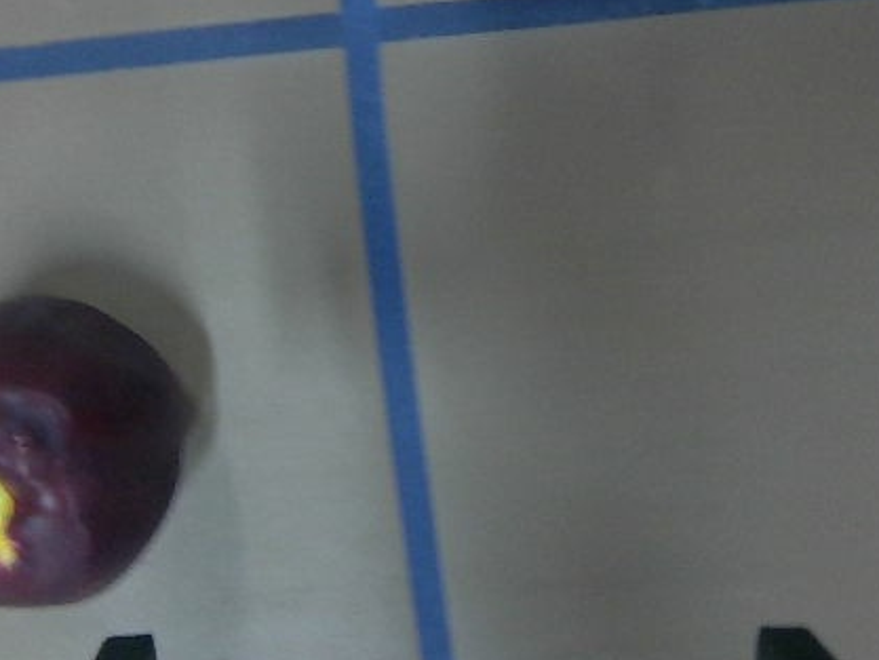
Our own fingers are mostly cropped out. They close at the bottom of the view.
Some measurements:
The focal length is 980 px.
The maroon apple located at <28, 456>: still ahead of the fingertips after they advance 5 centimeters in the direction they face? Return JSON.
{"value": true}
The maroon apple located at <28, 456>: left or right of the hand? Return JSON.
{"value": "left"}
